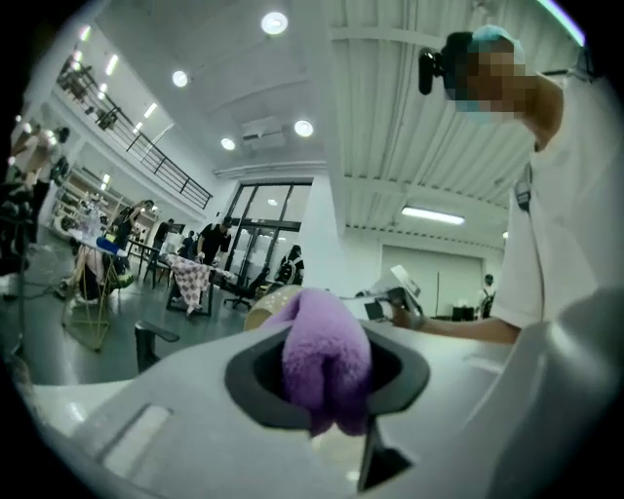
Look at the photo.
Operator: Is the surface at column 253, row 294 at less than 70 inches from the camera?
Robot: no
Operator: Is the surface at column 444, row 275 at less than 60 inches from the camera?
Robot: no
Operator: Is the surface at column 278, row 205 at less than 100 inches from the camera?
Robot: no
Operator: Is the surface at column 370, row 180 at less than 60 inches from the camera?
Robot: no
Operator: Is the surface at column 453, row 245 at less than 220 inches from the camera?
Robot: yes
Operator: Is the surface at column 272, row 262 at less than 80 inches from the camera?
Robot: no
